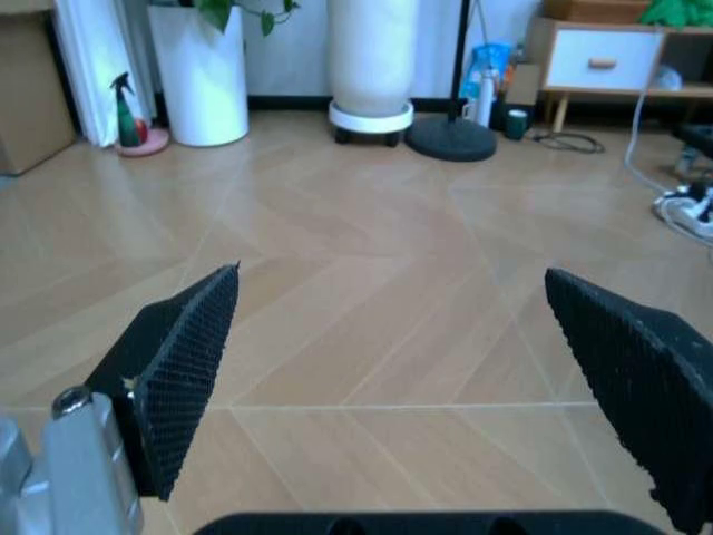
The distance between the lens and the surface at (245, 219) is 1.14 metres.
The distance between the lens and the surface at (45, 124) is 1.41 metres.
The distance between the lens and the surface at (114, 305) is 0.83 metres.
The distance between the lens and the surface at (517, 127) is 1.70 metres.
